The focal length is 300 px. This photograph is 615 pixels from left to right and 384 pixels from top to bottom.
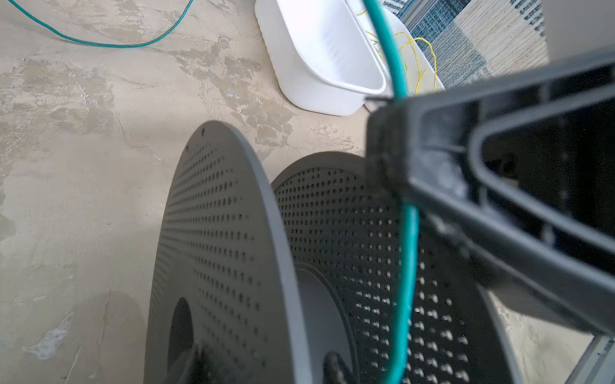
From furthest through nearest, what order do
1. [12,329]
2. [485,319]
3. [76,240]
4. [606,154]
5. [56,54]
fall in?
1. [56,54]
2. [76,240]
3. [12,329]
4. [485,319]
5. [606,154]

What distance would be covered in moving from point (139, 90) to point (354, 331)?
30.1 cm

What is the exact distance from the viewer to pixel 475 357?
10.5 cm

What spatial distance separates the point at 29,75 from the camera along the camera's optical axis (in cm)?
23.8

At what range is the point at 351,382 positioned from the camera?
0.081 meters

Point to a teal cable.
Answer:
[109,45]

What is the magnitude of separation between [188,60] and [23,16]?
6.50 inches

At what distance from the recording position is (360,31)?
0.518 meters

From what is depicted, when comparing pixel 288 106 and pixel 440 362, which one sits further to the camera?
pixel 288 106

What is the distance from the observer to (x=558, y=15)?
0.119m

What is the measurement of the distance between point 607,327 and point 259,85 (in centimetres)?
40.1

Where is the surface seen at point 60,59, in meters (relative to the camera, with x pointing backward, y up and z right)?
(-0.262, 0.123, -0.243)

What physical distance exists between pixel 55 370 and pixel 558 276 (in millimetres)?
245

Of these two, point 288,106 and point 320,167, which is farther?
point 288,106

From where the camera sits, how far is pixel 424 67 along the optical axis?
0.612 m

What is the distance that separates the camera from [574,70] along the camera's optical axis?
0.217ft

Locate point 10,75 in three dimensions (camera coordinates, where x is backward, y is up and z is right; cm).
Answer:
(-22.8, 9.7, -26.2)

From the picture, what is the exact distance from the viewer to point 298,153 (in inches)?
15.36
